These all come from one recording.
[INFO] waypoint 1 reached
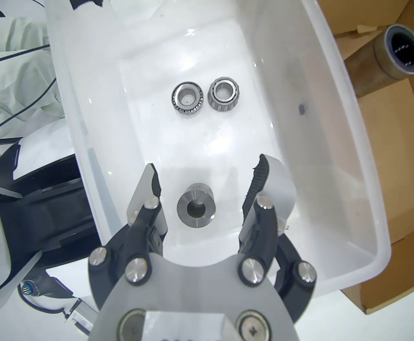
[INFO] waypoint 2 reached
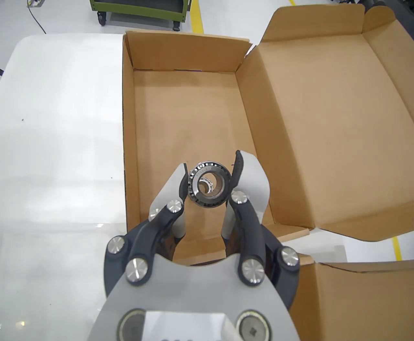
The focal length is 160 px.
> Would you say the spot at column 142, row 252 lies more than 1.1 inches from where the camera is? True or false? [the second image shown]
true
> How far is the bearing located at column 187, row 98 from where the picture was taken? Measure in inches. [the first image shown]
Around 7.5 inches.
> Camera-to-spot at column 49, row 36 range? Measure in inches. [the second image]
About 10.5 inches from the camera.
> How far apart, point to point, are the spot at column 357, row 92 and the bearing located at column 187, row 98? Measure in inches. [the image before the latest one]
About 7.9 inches apart.
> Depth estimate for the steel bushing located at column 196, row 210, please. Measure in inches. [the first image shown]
6.0 inches.
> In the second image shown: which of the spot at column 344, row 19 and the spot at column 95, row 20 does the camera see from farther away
That's the spot at column 95, row 20.
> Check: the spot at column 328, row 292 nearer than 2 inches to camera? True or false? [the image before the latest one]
false
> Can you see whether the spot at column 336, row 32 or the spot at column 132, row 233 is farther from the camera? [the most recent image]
The spot at column 336, row 32 is further.
